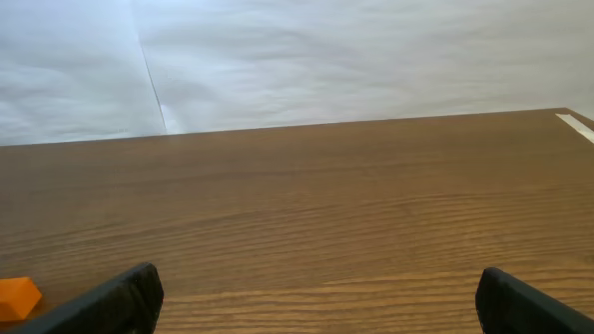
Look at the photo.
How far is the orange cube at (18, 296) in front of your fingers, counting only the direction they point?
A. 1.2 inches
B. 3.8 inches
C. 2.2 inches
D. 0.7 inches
B
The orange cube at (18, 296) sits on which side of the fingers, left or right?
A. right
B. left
B
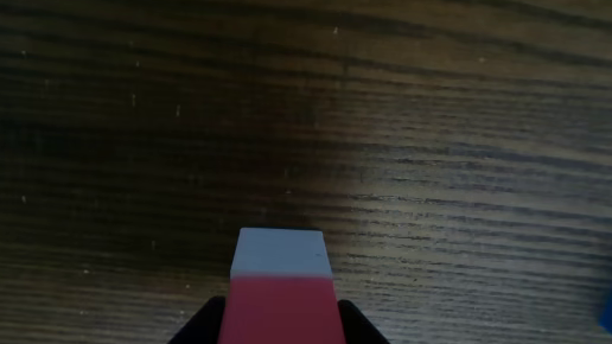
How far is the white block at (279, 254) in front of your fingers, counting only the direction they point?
0.5 inches
